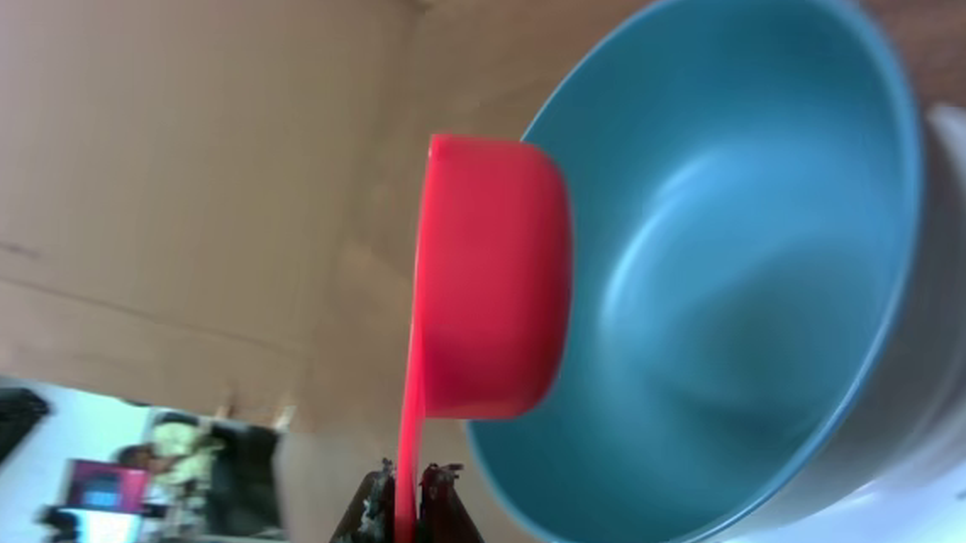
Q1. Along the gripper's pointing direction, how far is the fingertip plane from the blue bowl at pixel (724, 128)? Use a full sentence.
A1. Along the tool axis, the blue bowl at pixel (724, 128) sits beyond the tool tip by 13.2 centimetres.

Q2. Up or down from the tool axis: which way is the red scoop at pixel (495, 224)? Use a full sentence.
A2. In gripper coordinates, the vertical direction toward the red scoop at pixel (495, 224) is up.

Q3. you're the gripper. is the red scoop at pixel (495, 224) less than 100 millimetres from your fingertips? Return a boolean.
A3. True

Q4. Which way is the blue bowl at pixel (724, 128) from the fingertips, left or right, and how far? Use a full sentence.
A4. To line the gripper up with the blue bowl at pixel (724, 128), it needs to move 10.7 centimetres right.

